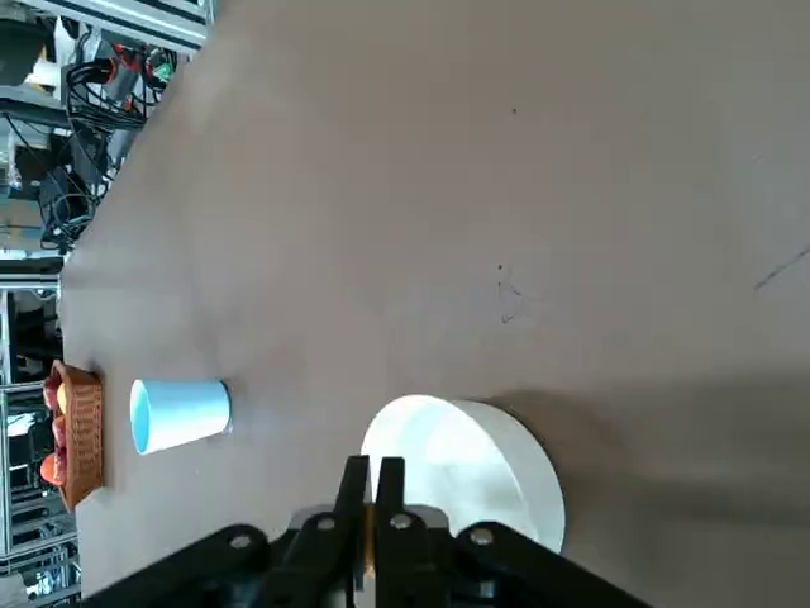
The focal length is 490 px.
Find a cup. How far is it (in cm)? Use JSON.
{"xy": [172, 414], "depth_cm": 47.9}
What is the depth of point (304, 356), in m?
0.42
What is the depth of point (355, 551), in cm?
11.1
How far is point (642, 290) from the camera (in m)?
0.21
